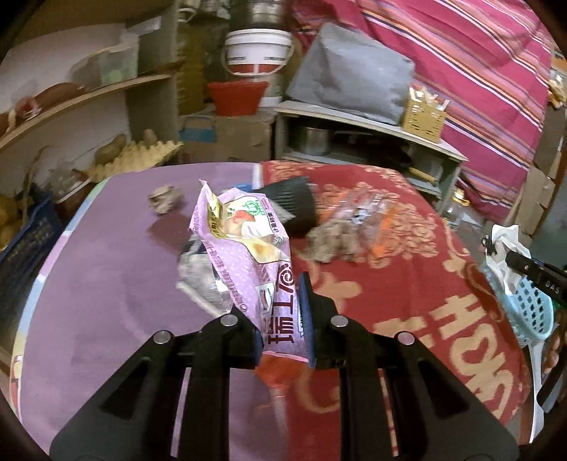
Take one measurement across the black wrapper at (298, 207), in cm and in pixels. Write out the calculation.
Physical span ≈ 6.8 cm
Edges: (276, 182), (316, 226)
Span in the image = √((316 - 276)² + (226 - 182)²) = 59 px
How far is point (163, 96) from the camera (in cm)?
58.2
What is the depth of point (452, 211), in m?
0.917
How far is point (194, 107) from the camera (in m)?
0.763
